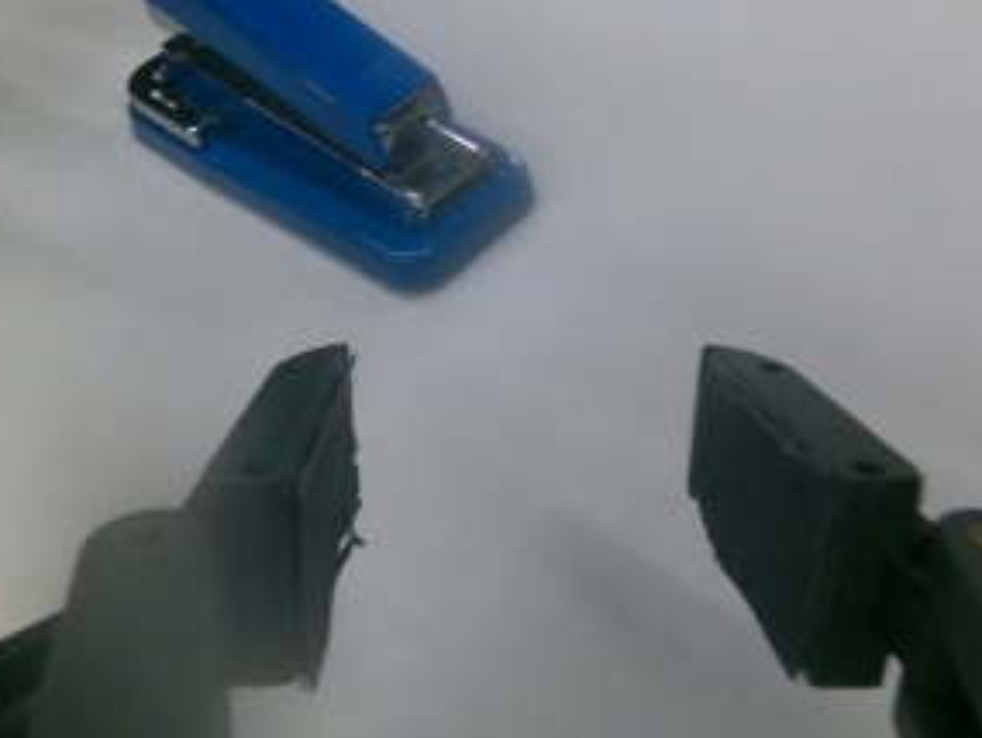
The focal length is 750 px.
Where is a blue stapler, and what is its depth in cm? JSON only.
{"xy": [380, 153], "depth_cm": 17.4}
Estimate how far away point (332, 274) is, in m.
0.190
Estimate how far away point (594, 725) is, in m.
0.120
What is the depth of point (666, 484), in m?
0.145
